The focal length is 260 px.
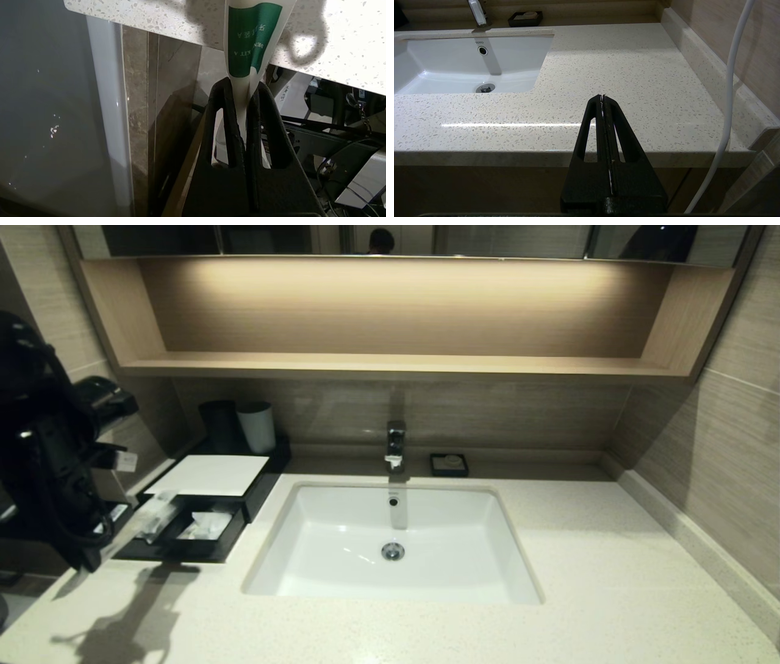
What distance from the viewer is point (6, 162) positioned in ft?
3.90

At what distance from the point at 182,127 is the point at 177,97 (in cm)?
26.9

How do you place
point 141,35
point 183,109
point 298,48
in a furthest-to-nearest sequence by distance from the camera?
point 183,109
point 141,35
point 298,48

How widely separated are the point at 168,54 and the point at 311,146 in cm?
49.7

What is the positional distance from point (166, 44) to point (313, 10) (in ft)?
1.78

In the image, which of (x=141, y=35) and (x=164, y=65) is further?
(x=164, y=65)

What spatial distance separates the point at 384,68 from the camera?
22.7 centimetres

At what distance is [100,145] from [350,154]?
0.77m

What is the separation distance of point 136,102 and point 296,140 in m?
0.46

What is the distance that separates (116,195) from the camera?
1.07 m

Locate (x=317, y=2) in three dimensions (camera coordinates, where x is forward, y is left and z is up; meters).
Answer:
(0.212, -0.105, 0.090)

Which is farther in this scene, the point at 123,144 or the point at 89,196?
the point at 89,196

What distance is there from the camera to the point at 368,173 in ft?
1.28

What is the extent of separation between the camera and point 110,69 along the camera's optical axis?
2.139 feet

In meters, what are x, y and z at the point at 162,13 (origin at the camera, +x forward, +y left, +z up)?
(0.263, 0.030, 0.094)

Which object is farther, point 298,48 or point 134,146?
point 134,146

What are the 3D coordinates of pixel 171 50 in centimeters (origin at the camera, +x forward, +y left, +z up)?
(78.3, 6.3, 17.1)

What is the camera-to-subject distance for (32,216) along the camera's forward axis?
57.04 inches

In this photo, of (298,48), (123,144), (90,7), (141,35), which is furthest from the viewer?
(123,144)

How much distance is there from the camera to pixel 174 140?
1.17 m

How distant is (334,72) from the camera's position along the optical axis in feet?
0.80

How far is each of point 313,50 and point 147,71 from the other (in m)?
0.48

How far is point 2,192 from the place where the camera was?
1369mm
